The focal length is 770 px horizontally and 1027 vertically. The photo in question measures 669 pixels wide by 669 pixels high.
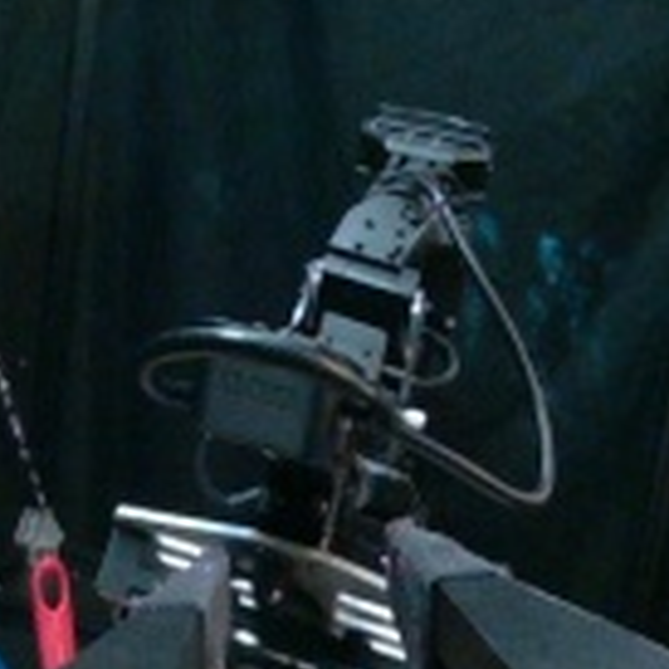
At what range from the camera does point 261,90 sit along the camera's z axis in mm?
955

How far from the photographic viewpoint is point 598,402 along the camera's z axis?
0.895 m

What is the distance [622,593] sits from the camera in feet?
2.934

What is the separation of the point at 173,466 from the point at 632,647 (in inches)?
36.08

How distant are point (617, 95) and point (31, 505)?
798 mm

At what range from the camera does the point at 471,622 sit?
100mm

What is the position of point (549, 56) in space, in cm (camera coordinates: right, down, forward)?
(24.2, -23.4, 90.7)

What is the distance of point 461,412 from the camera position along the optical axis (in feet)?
2.936

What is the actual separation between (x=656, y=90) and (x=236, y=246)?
1.639 ft

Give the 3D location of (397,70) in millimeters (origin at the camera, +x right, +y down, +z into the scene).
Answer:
(73, -228, 929)

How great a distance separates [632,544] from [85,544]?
684mm

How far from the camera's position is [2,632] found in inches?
29.31

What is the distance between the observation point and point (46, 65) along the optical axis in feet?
2.997

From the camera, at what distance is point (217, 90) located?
95.6 cm

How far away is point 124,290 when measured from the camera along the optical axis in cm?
97.3

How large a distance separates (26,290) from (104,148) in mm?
169

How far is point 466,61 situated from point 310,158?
19.9cm

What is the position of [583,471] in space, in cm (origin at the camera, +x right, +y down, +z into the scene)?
(29.0, 12.1, 89.7)
